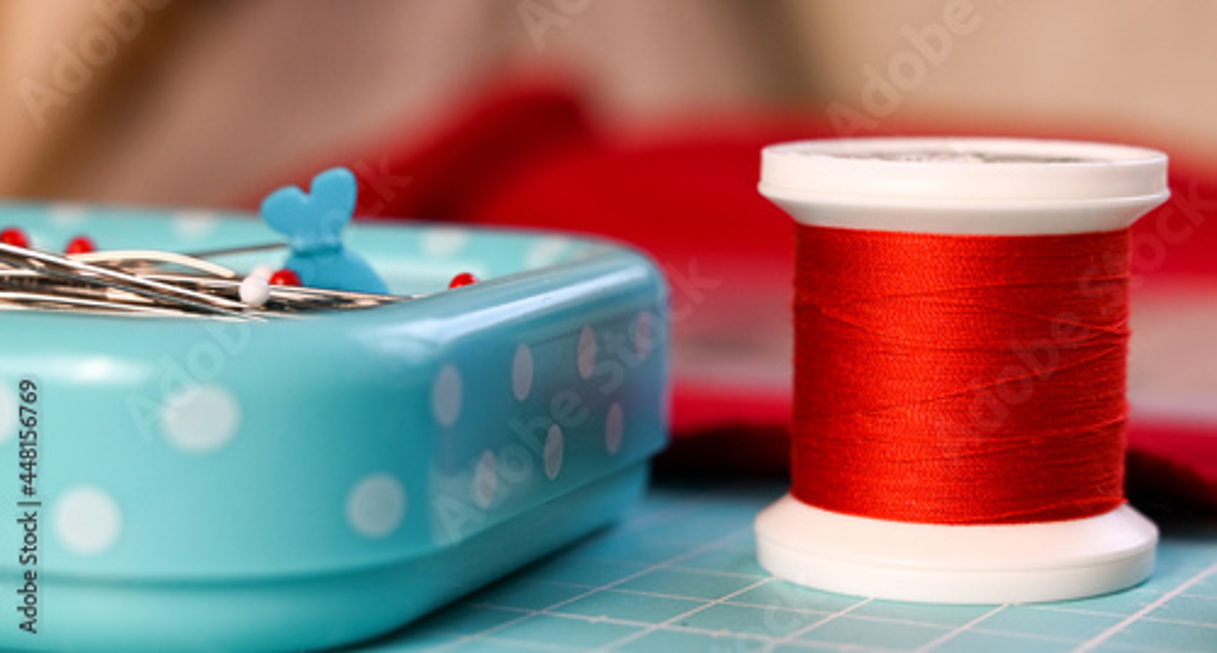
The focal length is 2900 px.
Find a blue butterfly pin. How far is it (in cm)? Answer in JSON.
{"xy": [322, 232], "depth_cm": 21.3}
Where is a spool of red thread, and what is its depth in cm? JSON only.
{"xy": [957, 369], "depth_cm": 19.4}
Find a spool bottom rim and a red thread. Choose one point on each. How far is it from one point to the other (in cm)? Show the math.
Spool bottom rim: at (957, 554), depth ~ 19.4 cm
Red thread: at (960, 376), depth ~ 19.4 cm
Gap in the image plane ~ 1.2 cm
Depth gap = 19.4 - 19.4 = 0.0 cm
Straight-line distance = sqrt(gap in the image plane**2 + depth gap**2) = sqrt(1.2**2 + 0.0**2) = 1.2 cm
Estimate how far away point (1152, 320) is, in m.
0.255
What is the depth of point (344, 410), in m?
0.179
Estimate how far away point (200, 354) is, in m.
0.176
